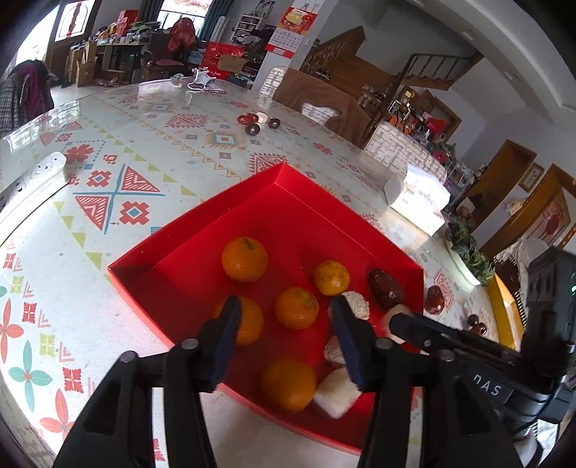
What distance is the red tray from the camera at? Answer in a sentence.
Answer: That's 191 mm.
Would you mind estimating how wide the orange is? Tell me briefly.
Answer: Around 33 mm across.
The dark red date or the tissue box: which one is farther away from the camera? Answer in a sentence.
Answer: The tissue box, it's more distant.
